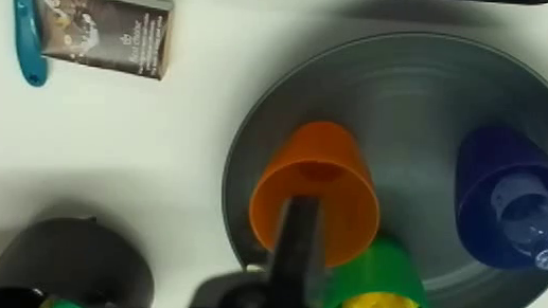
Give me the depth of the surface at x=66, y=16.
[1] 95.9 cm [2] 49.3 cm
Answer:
[2]
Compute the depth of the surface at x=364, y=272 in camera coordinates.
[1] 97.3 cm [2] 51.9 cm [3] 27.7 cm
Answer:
[2]
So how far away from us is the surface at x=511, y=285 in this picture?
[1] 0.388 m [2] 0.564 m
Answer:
[2]
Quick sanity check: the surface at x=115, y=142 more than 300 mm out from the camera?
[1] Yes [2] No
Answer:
[1]
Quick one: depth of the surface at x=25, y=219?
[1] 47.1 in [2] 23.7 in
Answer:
[2]
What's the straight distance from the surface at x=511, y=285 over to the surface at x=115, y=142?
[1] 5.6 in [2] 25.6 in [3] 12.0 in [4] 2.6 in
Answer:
[3]
